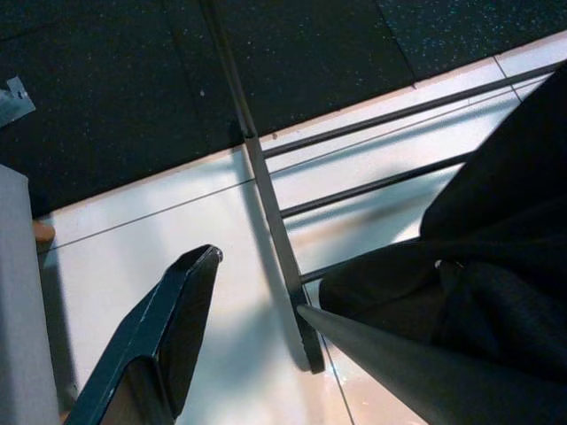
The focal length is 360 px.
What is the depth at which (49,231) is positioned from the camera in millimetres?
713

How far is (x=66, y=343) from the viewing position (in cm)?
66.7

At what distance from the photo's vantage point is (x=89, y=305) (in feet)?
2.25

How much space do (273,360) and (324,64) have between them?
0.61 meters

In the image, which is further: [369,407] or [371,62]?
[371,62]

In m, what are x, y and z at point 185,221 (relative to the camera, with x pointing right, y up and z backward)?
(-0.198, -0.022, -0.712)

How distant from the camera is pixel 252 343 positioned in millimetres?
648

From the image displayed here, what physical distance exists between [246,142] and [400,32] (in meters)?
0.43

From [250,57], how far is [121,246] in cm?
48.5

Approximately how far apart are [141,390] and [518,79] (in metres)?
0.88

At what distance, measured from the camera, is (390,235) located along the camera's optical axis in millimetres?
670

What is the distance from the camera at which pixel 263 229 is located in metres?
0.70

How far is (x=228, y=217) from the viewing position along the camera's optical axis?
27.94 inches

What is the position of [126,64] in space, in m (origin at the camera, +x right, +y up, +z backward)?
(-0.364, 0.334, -0.821)

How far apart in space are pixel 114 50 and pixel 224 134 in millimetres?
354

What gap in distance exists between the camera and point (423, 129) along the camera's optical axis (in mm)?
731

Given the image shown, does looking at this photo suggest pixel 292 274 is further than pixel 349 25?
No

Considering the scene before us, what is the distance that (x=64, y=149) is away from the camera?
0.77 m

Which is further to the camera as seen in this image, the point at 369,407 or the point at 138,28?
the point at 138,28

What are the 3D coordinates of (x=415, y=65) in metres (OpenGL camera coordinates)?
(0.278, 0.312, -0.777)

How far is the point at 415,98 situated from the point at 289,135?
275 mm
